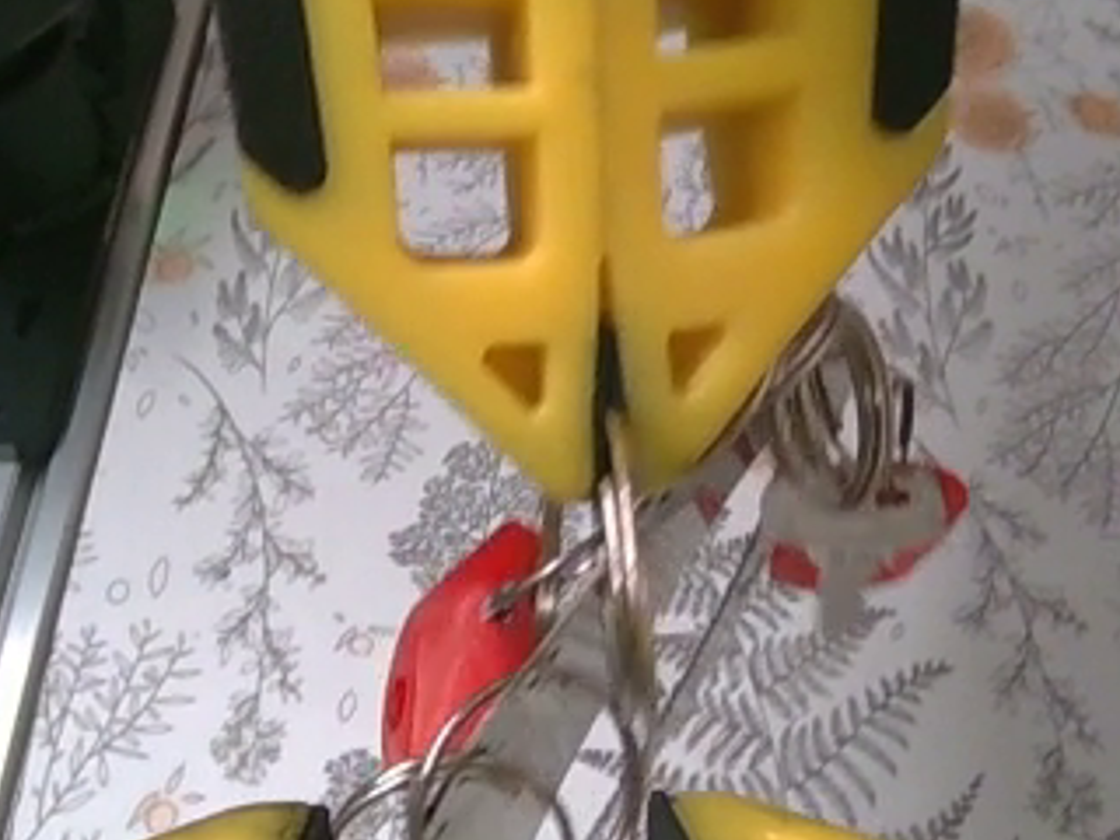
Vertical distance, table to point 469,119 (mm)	268
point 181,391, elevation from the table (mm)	0
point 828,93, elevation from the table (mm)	267
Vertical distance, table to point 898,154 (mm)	263
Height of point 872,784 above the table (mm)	0
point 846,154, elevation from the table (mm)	263
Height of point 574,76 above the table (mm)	270
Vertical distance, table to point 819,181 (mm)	261
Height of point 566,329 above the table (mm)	253
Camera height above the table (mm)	336
